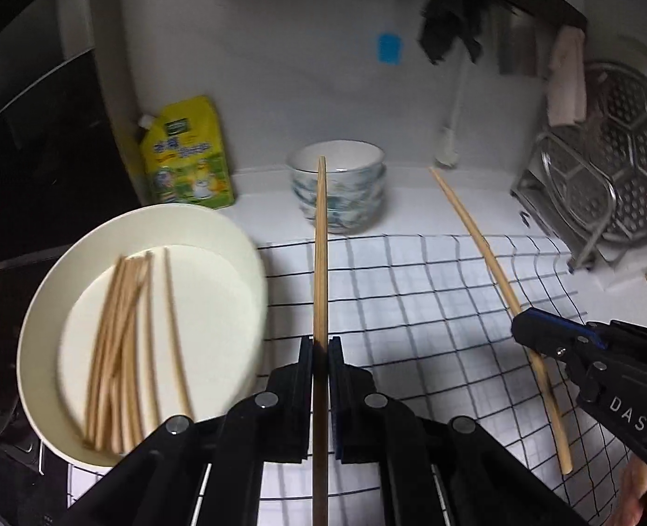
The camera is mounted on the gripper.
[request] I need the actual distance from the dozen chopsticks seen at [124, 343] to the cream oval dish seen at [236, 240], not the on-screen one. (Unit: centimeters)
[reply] 16.1 cm
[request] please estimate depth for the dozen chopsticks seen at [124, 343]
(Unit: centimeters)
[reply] 23.0 cm
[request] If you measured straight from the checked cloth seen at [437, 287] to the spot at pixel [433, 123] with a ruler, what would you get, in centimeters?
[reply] 26.6 cm
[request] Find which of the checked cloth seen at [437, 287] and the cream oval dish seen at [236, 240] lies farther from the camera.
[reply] the checked cloth
